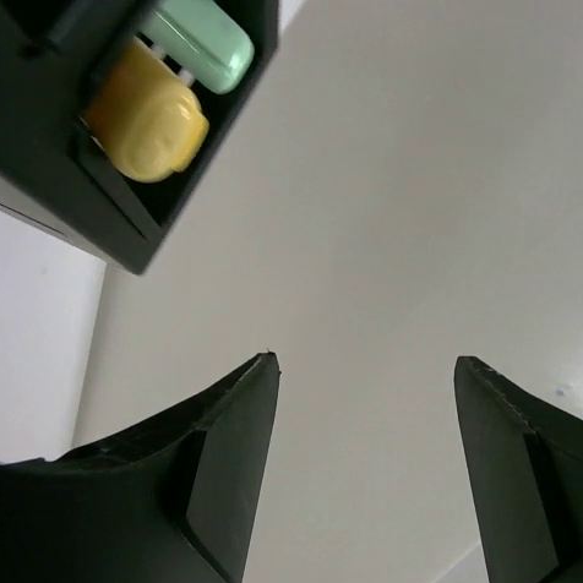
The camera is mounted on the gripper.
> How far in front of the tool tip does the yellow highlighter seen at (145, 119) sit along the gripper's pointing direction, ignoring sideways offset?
0.6 centimetres
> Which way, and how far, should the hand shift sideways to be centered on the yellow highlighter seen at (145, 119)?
Left: 4.3 centimetres
